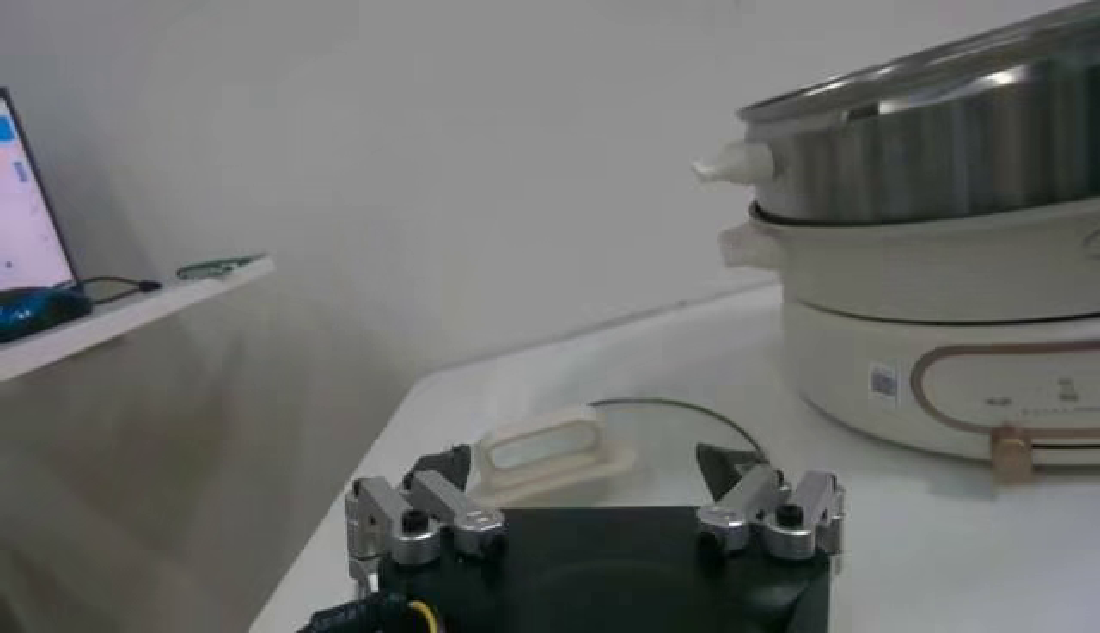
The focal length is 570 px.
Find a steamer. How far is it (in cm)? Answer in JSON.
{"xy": [946, 157], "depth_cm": 26.4}
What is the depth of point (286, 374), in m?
0.789
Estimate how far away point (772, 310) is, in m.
0.622
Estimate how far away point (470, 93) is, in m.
0.661
